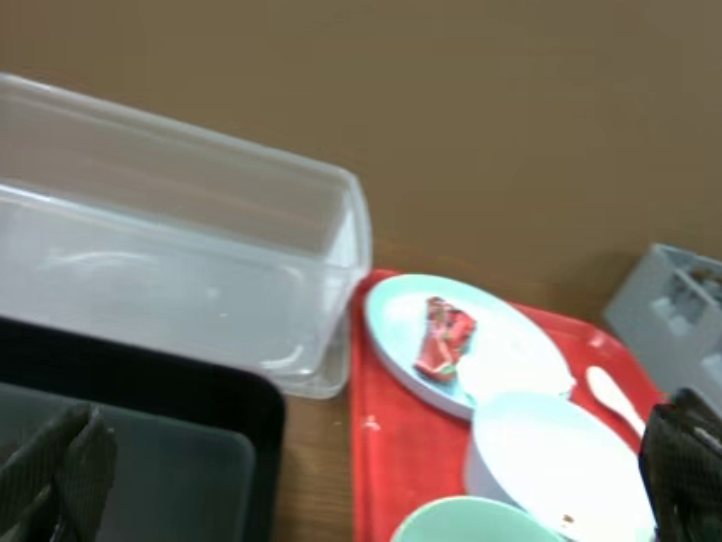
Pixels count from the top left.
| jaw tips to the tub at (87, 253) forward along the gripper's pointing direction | 0.211 metres |
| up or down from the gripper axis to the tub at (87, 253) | down |
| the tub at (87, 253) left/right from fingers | 0.168 metres left |
